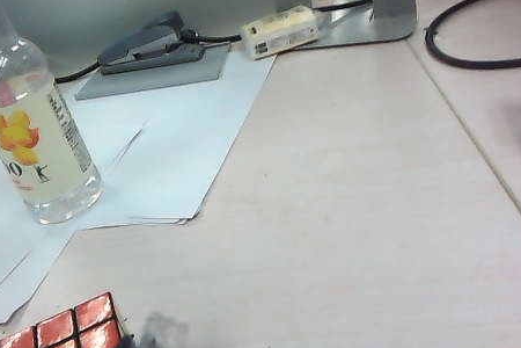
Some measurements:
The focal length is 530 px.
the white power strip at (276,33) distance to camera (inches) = 22.4
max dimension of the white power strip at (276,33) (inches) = 3.2
